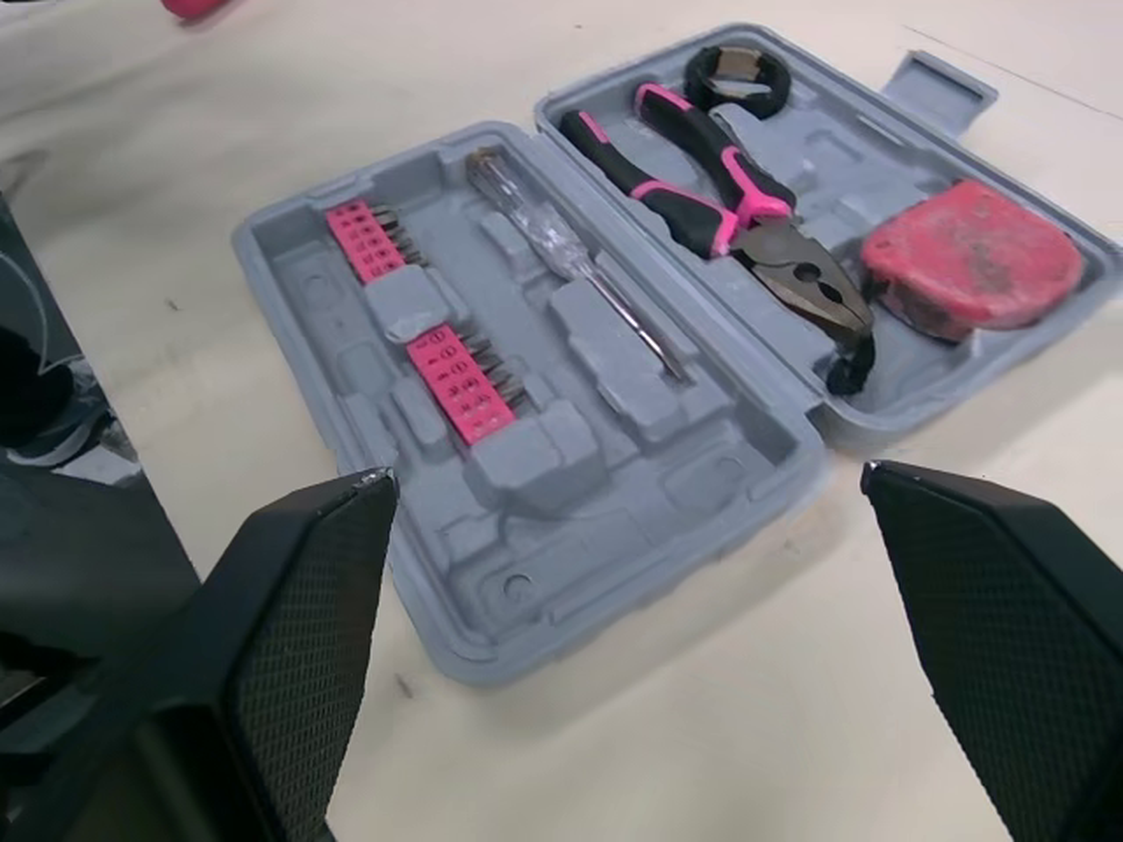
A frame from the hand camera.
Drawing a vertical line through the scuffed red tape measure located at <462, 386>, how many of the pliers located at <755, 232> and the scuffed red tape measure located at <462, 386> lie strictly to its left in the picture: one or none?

None.

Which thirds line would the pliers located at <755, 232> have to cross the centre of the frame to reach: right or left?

Left.

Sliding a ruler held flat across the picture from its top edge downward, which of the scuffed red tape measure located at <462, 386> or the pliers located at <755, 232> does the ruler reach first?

The pliers.

